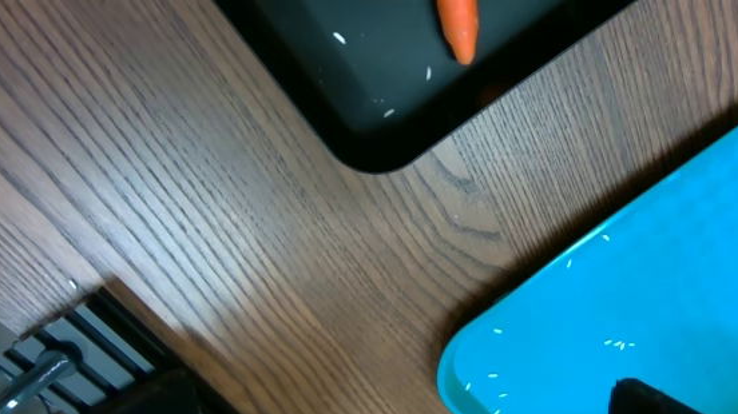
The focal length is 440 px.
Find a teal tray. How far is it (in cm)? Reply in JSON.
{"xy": [691, 281], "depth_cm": 28.8}
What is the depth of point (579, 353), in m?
0.30
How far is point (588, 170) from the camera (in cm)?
25.0
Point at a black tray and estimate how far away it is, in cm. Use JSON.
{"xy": [350, 80], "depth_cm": 20.9}
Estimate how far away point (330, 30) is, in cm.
19.9
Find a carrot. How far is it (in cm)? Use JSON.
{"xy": [453, 26], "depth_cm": 19.3}
